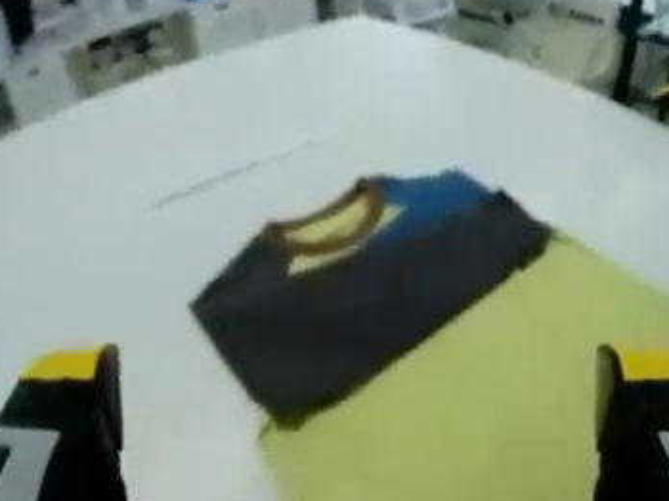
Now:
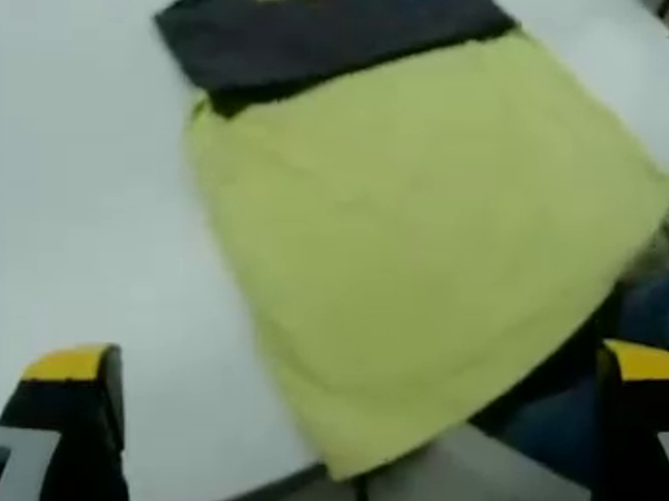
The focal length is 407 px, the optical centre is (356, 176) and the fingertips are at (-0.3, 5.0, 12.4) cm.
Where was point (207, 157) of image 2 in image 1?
[283, 475]
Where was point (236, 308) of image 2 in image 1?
out of view
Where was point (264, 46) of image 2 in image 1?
[312, 339]
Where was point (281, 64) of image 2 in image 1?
[334, 360]
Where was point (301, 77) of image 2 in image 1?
[356, 374]
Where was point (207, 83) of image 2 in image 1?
[264, 392]
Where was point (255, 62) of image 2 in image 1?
[307, 361]
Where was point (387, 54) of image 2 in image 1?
[435, 322]
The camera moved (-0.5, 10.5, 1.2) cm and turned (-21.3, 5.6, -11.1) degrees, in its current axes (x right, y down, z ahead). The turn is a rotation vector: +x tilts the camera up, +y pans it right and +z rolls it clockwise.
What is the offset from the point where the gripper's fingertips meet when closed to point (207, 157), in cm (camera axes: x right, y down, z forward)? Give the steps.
Same point in image 1: (283, 475)
Lens distortion: too large to triangulate
Depth by eye: about 24.6 cm
Right of the camera: about -9.5 cm
Down from the camera: about -1.2 cm
From the fingertips = (right, down, depth) - fingertips = (-9.5, -1.2, 24.6) - (-0.3, 5.0, 12.4) = (-9.2, -6.2, 12.2) cm
Would closing now pinch that exact spot? no
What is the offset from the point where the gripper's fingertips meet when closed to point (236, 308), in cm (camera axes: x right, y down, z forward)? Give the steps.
Same point in image 1: out of view, so can't triangulate
Depth by eye: about 20.5 cm
Right of the camera: about -6.5 cm
Down from the camera: about 7.1 cm
From the fingertips = (right, down, depth) - fingertips = (-6.5, 7.1, 20.5) - (-0.3, 5.0, 12.4) = (-6.2, 2.1, 8.1) cm
Would closing now pinch that exact spot? no
